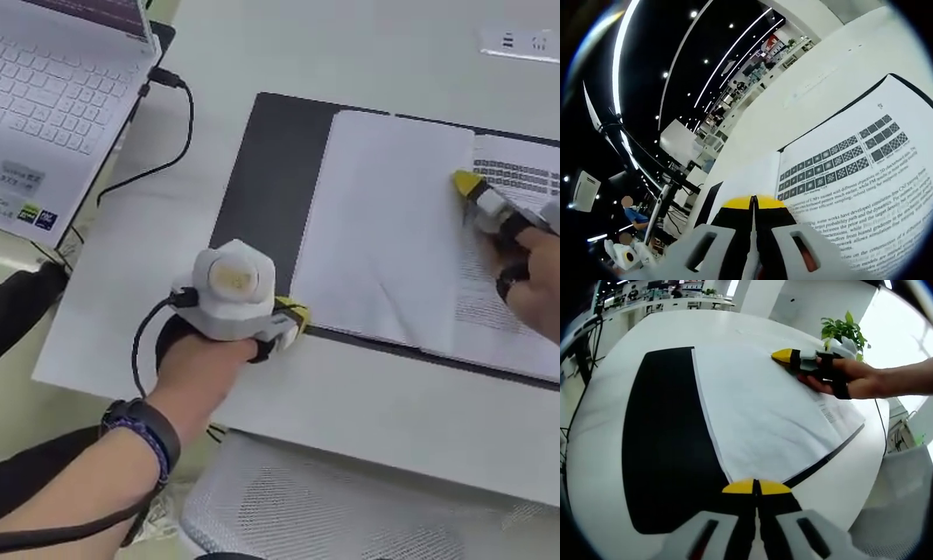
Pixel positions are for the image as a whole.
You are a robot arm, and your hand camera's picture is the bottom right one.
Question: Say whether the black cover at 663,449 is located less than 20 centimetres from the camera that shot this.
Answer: Yep

